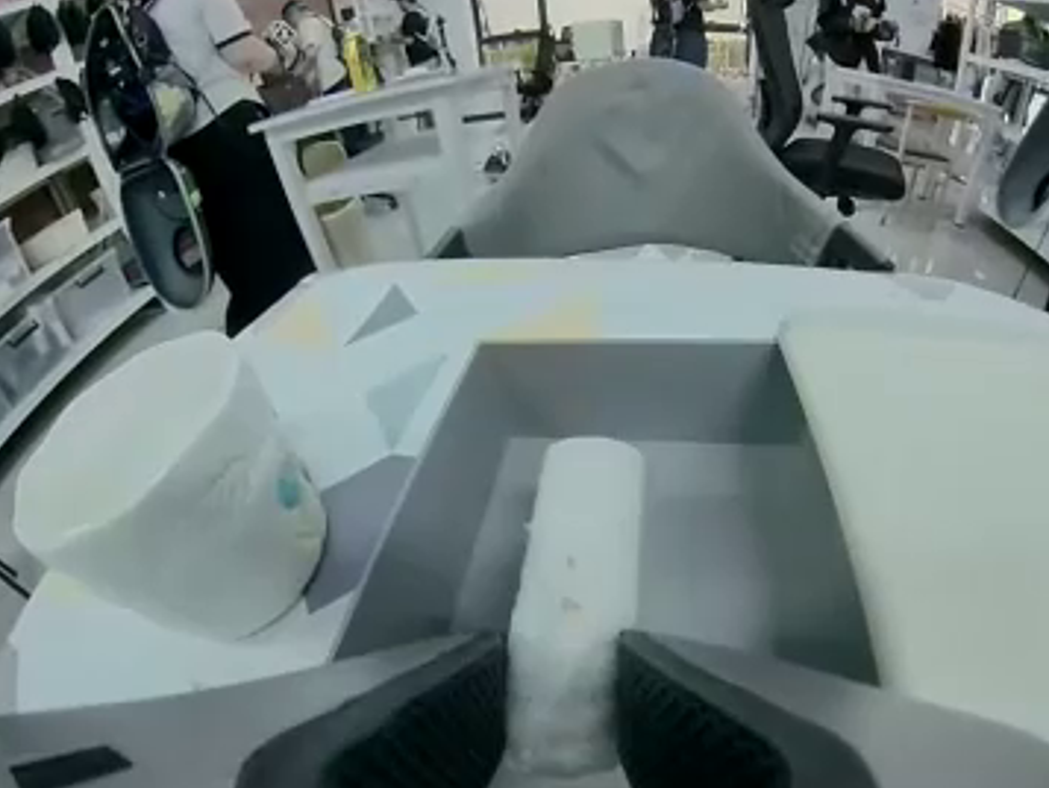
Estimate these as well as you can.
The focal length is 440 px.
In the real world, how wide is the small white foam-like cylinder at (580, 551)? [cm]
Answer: approx. 3.1 cm
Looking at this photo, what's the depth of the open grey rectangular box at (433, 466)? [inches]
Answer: approx. 6.0 in
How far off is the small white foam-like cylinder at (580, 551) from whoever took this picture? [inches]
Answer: approx. 4.5 in
